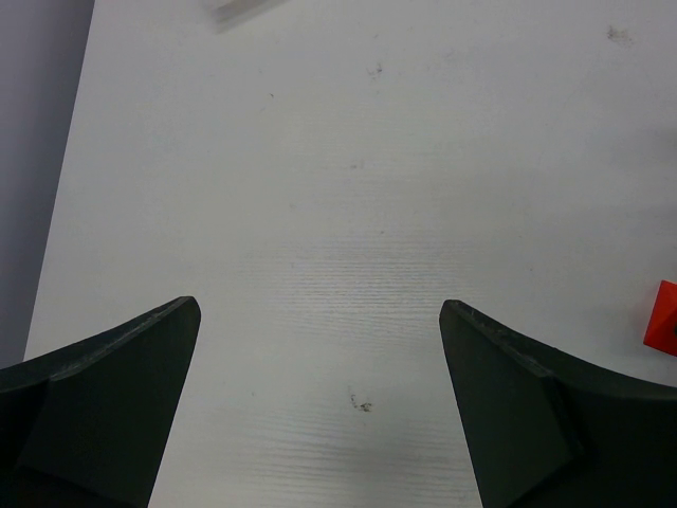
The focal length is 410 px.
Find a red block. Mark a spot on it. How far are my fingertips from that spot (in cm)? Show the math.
Where the fingertips would meet: at (318, 307), depth ≈ 14.9 cm
Red block: at (664, 318), depth ≈ 27.3 cm
Ahead = object depth − fingertip depth = 27.3 − 14.9 = 12.4 cm
Right of the fingertips ≈ 22.7 cm
Down from the fingertips ≈ 2.1 cm
Distance = √(ahead² + right² + down²) = √(12.4² + 22.7² + 2.1²) = 26.0 cm
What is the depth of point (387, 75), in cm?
35.1
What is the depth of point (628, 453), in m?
0.06
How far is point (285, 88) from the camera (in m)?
0.36
